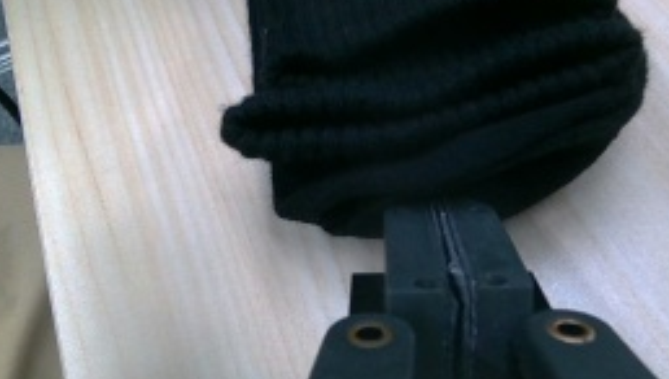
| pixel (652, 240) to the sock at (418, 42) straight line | 6.1 cm |
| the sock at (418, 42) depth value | 11.0 cm |
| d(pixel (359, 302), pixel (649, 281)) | 6.3 cm |
